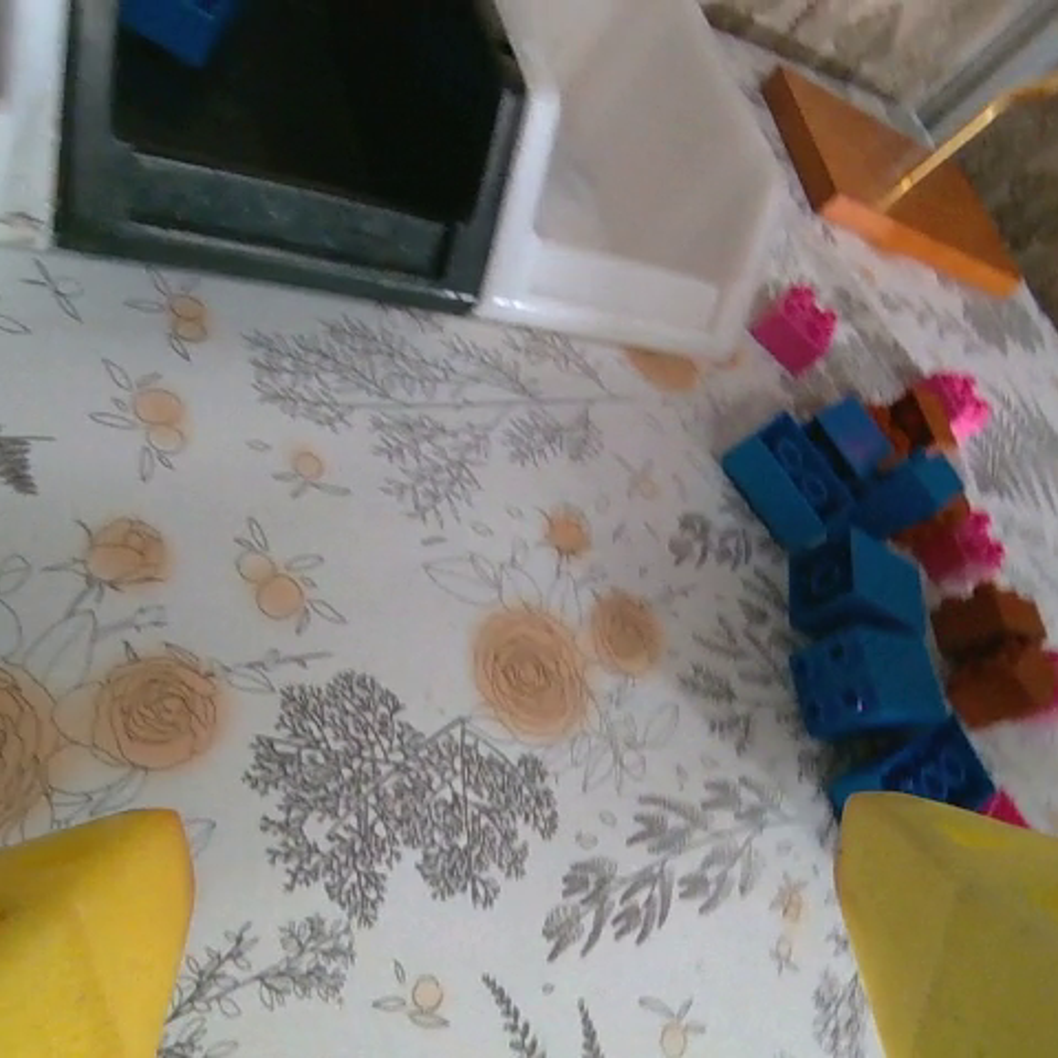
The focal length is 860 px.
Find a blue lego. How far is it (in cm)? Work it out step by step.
Pixel: (776, 468)
Opposite edges: (753, 435), (826, 535)
Size in the image = √((826 − 753)² + (535 − 435)²) = 124 px
Physical size ≈ 4.7 cm
Distance from the camera = focal length × physical size ÷ size in the image = 860 × 4.7 ÷ 124 = 32.6 cm
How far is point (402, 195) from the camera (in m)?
0.284
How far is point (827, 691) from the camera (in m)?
0.299
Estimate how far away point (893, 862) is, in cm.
8.1
